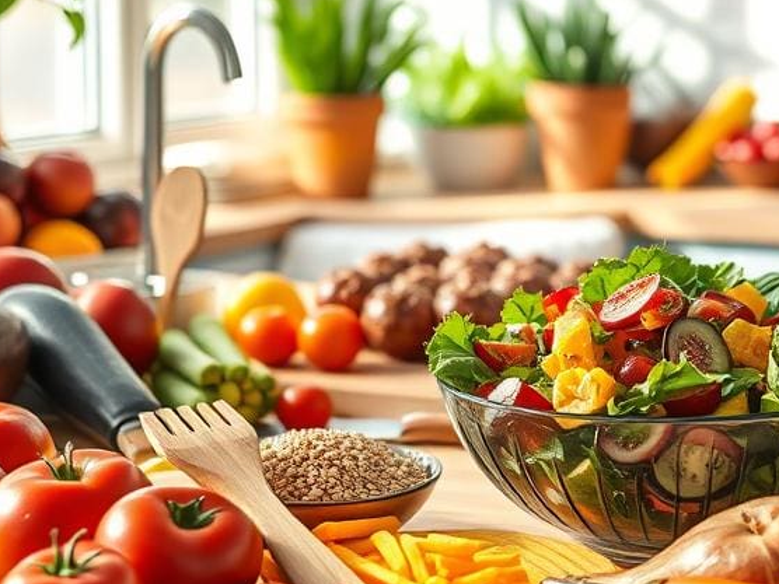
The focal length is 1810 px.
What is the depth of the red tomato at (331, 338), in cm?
224.0
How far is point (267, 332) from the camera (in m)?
2.29
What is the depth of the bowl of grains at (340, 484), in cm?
146.6
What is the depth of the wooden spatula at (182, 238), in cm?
214.8
